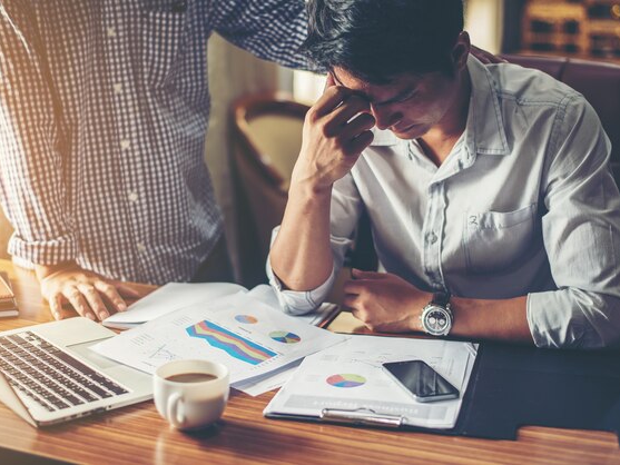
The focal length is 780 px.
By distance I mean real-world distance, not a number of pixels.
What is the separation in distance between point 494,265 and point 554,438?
57 centimetres

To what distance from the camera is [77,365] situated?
1.17 m

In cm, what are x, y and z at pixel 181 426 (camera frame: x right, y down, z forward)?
(-16, 25, 98)

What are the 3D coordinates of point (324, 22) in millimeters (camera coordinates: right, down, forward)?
(24, -343, 1270)

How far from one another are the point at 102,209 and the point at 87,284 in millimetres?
366

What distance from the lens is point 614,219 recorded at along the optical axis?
1.31 metres

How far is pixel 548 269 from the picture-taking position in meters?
1.53

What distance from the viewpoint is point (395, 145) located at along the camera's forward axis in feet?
4.99

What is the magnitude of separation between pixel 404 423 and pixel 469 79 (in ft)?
2.41

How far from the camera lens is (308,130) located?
1377mm

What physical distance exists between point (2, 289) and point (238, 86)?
6.79 ft

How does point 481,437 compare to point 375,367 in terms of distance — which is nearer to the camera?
point 481,437

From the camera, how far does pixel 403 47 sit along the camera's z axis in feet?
4.02

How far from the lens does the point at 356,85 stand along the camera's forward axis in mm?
1297

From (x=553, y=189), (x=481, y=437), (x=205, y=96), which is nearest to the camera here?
(x=481, y=437)

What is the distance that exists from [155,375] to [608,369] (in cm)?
67

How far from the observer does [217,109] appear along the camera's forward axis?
3161 mm

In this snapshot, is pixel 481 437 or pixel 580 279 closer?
pixel 481 437

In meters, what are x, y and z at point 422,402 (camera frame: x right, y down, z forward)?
(0.15, 0.23, 1.05)

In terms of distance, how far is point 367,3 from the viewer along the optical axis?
4.00 feet

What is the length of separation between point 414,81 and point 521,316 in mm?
420

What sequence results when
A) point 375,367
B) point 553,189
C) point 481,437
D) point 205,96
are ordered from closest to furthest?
point 481,437, point 375,367, point 553,189, point 205,96

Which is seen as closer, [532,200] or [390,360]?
[390,360]
